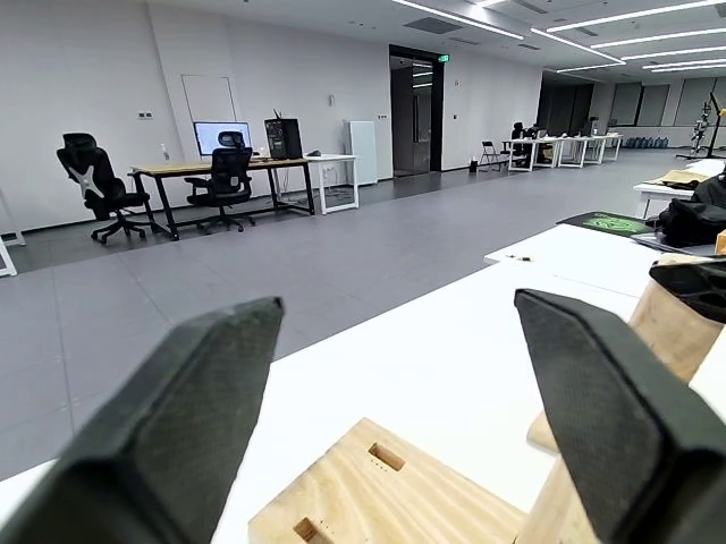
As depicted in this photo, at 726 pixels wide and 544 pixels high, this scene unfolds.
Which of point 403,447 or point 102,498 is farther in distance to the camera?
point 403,447

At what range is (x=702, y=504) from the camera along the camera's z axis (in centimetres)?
4.9

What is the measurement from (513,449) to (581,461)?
0.33 metres

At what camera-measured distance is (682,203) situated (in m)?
0.94

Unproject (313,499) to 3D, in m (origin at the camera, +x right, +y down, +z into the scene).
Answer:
(-0.051, 0.156, 0.256)

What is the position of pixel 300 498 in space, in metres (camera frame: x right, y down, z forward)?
(-0.061, 0.156, 0.257)

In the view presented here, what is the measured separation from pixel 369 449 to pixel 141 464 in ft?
0.90

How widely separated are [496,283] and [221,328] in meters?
0.74

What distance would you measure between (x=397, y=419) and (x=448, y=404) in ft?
0.23

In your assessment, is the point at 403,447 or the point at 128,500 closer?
the point at 128,500

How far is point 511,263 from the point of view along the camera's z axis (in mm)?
868

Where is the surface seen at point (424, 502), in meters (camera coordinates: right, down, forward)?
(0.032, 0.156, 0.253)

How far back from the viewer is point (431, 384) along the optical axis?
45.2 centimetres

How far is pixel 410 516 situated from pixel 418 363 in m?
0.26

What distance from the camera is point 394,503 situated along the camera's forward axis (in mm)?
250

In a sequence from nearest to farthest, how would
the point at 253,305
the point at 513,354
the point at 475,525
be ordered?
the point at 253,305 → the point at 475,525 → the point at 513,354

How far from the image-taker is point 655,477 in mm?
52

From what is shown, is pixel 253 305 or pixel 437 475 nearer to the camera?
pixel 253 305

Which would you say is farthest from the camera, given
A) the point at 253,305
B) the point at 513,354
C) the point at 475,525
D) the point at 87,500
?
the point at 513,354

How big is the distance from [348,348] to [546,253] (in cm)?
65.3

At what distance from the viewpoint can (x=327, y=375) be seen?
1.524ft

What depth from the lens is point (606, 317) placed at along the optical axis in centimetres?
7.0

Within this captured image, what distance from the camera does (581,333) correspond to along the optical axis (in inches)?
2.66
